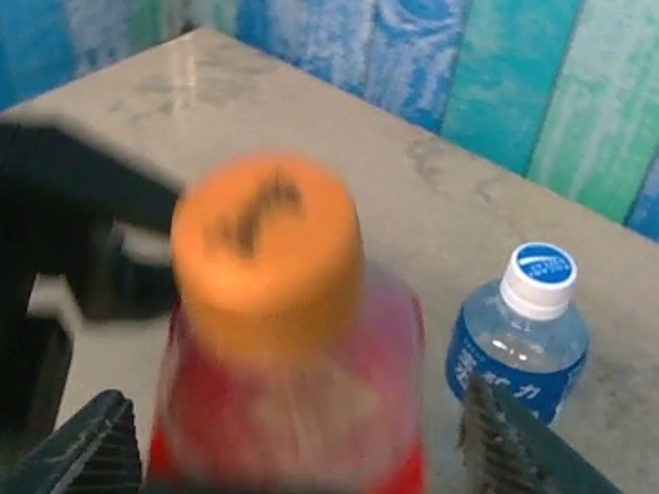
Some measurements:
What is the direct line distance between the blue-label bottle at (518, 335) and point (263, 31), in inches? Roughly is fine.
around 22 inches
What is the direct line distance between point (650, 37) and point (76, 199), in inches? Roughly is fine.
around 20 inches
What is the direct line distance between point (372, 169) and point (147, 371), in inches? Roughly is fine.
around 11 inches
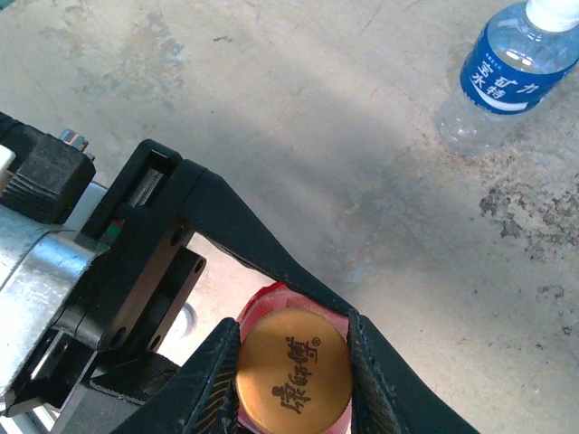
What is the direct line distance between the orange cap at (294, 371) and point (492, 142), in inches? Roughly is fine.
around 12 inches
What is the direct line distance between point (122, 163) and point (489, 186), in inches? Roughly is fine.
around 14 inches
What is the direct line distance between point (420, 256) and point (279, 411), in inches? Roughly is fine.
around 10 inches
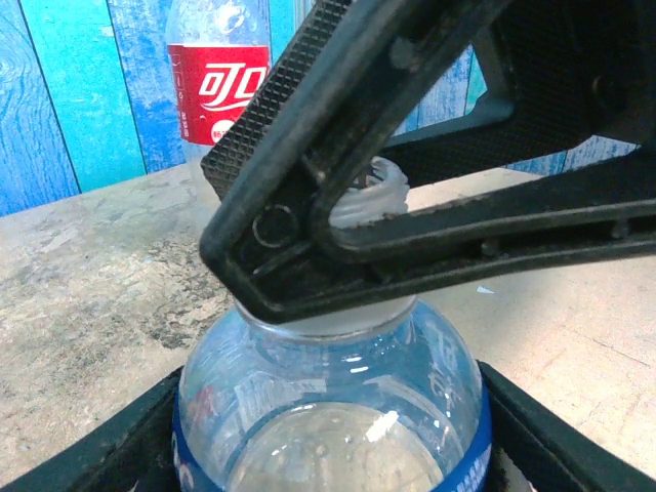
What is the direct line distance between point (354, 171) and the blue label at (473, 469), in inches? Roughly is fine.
around 2 inches
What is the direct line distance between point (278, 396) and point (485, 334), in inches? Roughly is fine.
around 9 inches
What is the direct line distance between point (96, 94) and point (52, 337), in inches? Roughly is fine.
around 14 inches
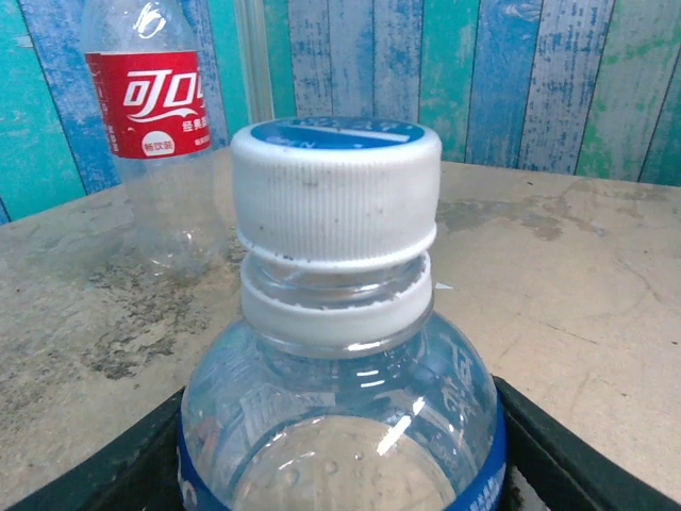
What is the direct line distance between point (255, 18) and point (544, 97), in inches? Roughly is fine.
around 20 inches
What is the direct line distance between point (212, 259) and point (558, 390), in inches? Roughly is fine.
around 11 inches
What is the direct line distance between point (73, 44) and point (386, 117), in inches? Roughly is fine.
around 18 inches
